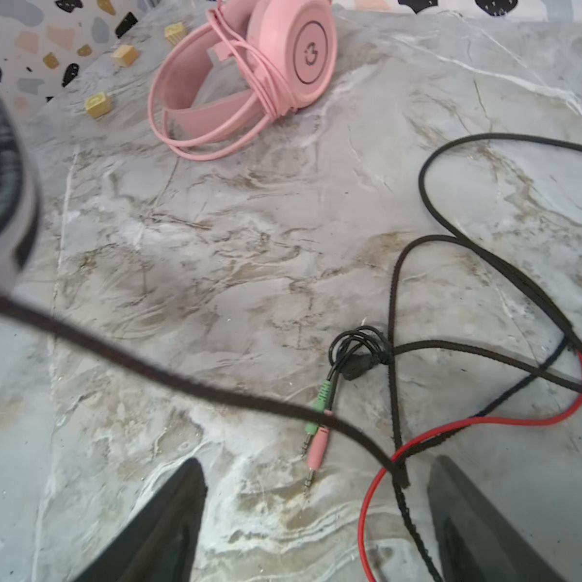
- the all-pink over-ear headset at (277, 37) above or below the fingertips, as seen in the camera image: above
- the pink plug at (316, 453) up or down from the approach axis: down
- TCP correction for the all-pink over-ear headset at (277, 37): left: 1.3 in; up: 5.7 in
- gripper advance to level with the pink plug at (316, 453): 3.2 in
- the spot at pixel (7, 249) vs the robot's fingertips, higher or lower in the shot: higher
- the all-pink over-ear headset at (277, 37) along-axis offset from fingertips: 12.2 in
